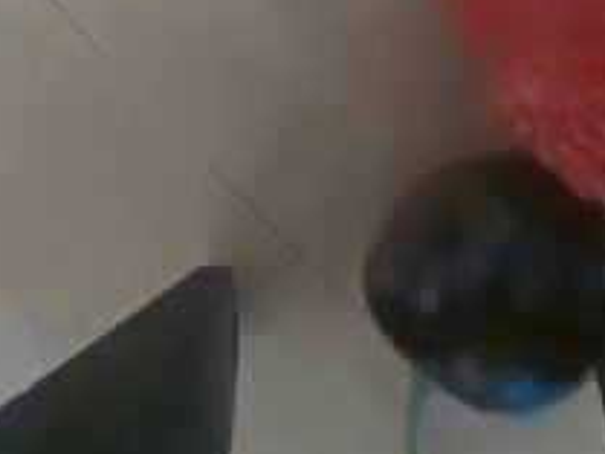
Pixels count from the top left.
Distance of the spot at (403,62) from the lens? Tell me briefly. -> About 101 millimeters from the camera.
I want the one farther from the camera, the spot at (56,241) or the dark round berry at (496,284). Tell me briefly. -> The spot at (56,241), by depth.
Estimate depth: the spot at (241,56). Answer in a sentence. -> It's about 102 millimeters away.
